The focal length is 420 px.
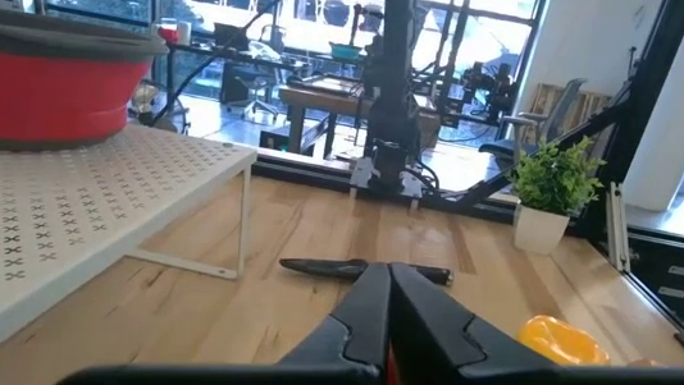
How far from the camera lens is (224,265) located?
1.460ft

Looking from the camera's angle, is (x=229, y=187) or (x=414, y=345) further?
(x=229, y=187)

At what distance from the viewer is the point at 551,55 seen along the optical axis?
141.33 inches

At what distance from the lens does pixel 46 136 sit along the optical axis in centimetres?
28.9

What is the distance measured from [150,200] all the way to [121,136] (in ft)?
0.48

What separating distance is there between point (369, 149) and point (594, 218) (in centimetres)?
40.1

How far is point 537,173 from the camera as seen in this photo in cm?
58.4

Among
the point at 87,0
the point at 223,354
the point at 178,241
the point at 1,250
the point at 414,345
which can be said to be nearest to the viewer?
the point at 414,345

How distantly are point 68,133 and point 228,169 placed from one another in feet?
0.36

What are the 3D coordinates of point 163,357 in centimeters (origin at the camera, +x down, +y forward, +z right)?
(12.4, 31.0, -13.4)

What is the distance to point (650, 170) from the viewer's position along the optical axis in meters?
3.51

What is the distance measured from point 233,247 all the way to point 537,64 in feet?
12.57

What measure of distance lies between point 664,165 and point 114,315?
14.277 feet

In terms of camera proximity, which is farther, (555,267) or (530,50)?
(530,50)

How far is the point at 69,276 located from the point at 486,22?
392.3 centimetres

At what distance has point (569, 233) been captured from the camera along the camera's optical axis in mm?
707

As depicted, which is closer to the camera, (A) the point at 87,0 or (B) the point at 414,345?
(B) the point at 414,345

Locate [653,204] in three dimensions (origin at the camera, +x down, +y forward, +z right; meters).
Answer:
(0.102, 3.579, 2.788)

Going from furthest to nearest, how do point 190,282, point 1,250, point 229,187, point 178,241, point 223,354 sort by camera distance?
point 229,187 → point 178,241 → point 190,282 → point 223,354 → point 1,250

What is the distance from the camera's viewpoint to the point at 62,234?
0.20 m

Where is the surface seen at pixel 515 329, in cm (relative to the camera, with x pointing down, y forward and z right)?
(14.1, 41.5, 17.9)

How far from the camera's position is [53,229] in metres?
0.20

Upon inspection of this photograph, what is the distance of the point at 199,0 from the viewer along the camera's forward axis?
3.79 metres
